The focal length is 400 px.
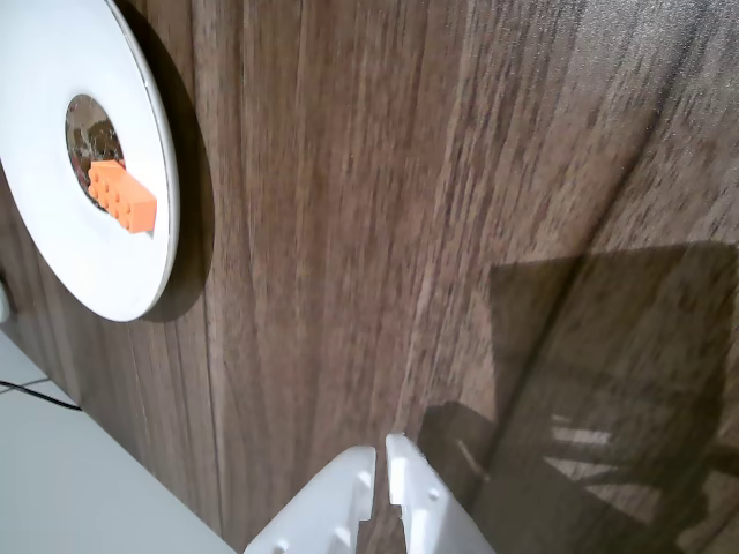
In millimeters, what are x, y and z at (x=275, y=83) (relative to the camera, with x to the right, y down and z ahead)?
(-21, -76, 139)

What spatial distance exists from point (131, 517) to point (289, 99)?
13.59 inches

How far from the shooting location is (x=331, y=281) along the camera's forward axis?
0.152 m

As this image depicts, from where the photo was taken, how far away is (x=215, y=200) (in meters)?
0.177

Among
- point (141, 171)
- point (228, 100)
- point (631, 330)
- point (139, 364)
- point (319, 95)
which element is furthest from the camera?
point (139, 364)

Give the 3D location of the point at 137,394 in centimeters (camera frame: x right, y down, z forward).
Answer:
(-14.9, 6.8, 30.0)

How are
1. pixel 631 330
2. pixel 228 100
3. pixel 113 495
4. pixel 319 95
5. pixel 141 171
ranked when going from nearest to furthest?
1. pixel 631 330
2. pixel 319 95
3. pixel 228 100
4. pixel 141 171
5. pixel 113 495

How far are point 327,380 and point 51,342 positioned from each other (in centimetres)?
35.0

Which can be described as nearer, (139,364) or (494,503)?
(494,503)

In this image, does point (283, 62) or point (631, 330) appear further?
point (283, 62)

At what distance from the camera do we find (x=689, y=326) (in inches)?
3.61

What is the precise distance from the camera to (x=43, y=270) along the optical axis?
0.342m

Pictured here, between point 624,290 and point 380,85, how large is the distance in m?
0.085

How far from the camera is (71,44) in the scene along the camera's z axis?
183 mm

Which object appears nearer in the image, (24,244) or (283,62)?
(283,62)

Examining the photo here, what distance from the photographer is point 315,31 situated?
0.407ft

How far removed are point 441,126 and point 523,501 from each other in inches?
4.73

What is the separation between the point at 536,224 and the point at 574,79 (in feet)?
0.109

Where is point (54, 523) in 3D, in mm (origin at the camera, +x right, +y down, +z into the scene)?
(-232, 181, 328)

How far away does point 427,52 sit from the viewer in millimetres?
107

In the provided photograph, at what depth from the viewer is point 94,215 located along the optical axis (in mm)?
233

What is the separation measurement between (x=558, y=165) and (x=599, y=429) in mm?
72

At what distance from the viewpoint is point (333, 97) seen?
12.7 centimetres
